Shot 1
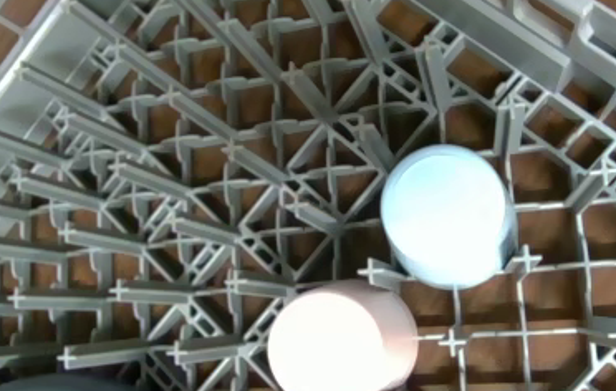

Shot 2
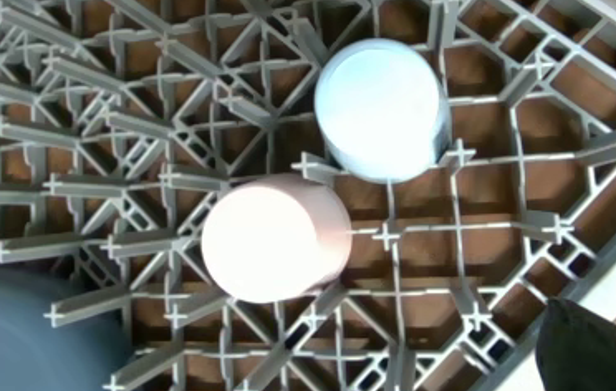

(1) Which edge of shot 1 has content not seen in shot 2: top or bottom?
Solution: top
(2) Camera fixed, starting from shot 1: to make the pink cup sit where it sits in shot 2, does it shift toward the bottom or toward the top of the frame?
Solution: toward the top
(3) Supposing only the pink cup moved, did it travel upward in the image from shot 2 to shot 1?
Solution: no
